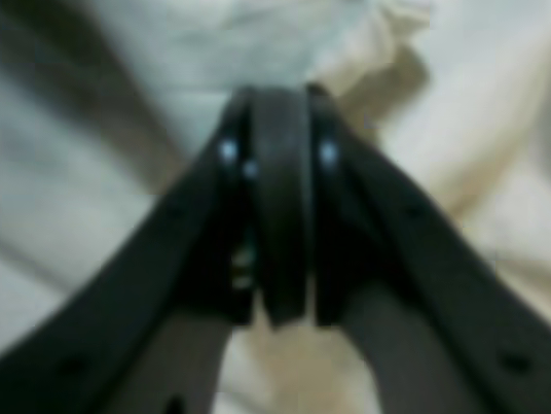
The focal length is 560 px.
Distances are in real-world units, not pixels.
The estimated distance from the point at (525,161) to the point at (77,126) is 14.4 cm.
The nearer to the camera, of the point at (57,334) and the point at (28,97), is the point at (57,334).
In camera coordinates, the point at (77,126) has a depth of 16.6 cm.
The point at (525,161) lies at roughly 18.7 cm from the camera.
Along the camera's viewing axis, the point at (284,349) is 19.5 cm out.
